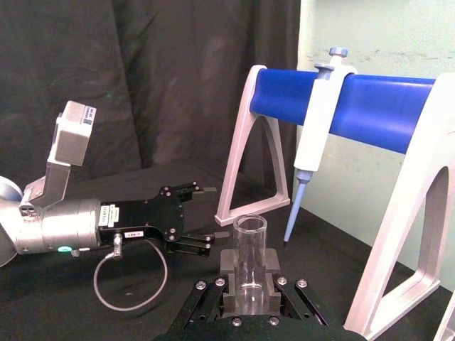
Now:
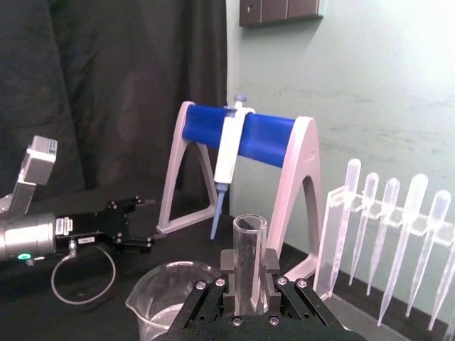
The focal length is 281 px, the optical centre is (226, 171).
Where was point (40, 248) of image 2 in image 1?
[82, 241]
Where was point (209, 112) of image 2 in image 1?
[287, 77]
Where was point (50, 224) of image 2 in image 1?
[93, 212]
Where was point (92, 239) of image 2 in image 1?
[141, 233]
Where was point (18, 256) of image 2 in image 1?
[58, 249]
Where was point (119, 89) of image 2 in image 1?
[178, 58]
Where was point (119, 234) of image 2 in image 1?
[172, 230]
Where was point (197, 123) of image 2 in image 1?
[271, 91]
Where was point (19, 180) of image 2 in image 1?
[50, 159]
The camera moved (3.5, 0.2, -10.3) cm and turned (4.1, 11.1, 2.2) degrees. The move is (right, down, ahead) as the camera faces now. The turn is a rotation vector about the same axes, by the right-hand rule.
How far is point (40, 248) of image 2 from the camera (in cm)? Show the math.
In image 1: (82, 241)
Lens distortion: small
With the camera's turn undone = (82, 241) rotated by (-4.1, -11.1, -2.2) degrees = (4, 281)
Parallax in x = 4 - 40 = -36 px
Pixels from centre = 4 - 226 = -222 px
Depth = (focal length × move right - pixels from centre × move ahead) / parallax = (281 × 3.5 - (-222) × (-10.3)) / (-36) = (983.5 - 2286.6) / (-36) = -1303.1 / (-36) = 36.2 cm
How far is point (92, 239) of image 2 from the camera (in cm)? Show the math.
In image 1: (141, 233)
Lens distortion: small
With the camera's turn undone = (141, 233) rotated by (-4.1, -11.1, -2.2) degrees = (78, 265)
Parallax in y = 265 - 239 = 26 px
Pixels from centre = 265 - 171 = 94 px
Depth = (focal length × move down - pixels from centre × move ahead) / parallax = (281 × 0.2 - 94 × (-10.3)) / 26 = (56.2 - (-968.2)) / 26 = 1024.4 / 26 = 39.4 cm
